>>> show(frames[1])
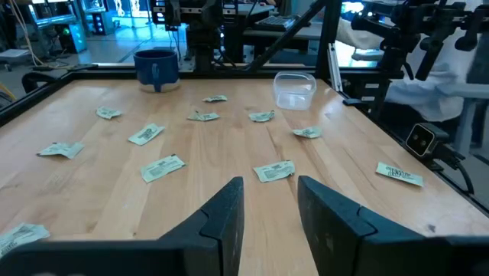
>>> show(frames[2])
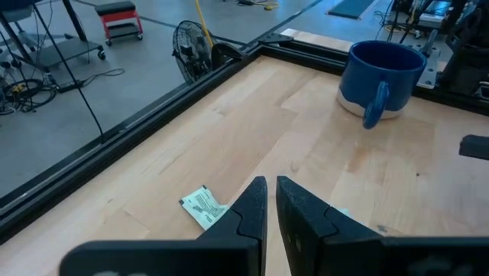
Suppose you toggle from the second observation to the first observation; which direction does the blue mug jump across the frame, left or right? Left
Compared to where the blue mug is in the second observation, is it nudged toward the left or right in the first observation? Left
